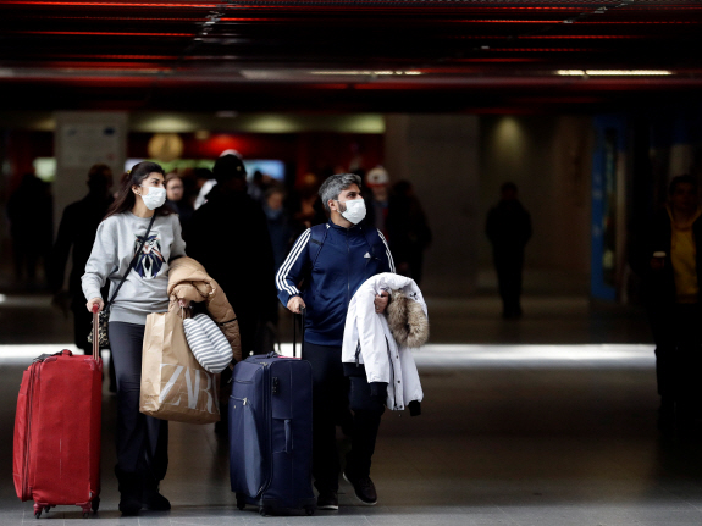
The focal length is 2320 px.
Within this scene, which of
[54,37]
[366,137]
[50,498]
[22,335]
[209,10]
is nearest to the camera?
[50,498]

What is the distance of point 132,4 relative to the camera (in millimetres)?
13715

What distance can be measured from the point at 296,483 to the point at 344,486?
1.64 m

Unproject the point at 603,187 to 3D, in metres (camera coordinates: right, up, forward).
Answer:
(4.04, 1.21, 37.01)

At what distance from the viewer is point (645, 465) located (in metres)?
14.4

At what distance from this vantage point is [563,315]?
33073 millimetres

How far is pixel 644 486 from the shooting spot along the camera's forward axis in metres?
13.2

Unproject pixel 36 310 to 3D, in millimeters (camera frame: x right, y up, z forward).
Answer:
(-4586, -693, 33703)

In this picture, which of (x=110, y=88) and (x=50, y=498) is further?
(x=110, y=88)

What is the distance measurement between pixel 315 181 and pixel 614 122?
5494 millimetres

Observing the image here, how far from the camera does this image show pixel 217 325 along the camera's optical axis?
12185 mm

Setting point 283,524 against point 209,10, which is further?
point 209,10

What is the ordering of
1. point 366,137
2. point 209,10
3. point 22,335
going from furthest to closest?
point 366,137 > point 22,335 > point 209,10

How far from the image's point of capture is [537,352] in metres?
25.0

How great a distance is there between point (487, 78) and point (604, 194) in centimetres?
1092

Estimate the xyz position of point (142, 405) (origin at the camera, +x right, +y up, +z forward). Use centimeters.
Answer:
(-103, -71, 1144)

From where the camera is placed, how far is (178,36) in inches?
678

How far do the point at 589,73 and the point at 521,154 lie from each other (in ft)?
114

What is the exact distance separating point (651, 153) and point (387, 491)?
71.4 feet

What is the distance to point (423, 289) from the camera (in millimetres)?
40723

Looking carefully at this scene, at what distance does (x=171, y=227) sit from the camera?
12.3 m

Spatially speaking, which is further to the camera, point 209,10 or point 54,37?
point 54,37

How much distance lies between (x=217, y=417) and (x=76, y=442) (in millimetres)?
821
